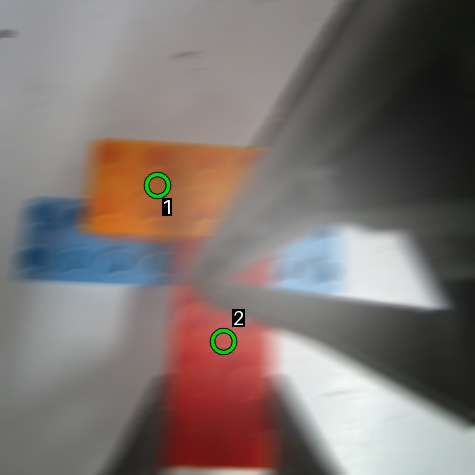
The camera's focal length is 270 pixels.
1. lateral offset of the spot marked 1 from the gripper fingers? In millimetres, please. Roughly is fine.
21 left
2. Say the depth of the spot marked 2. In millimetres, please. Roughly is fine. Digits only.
85
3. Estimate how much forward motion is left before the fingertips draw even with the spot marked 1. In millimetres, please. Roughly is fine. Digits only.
27
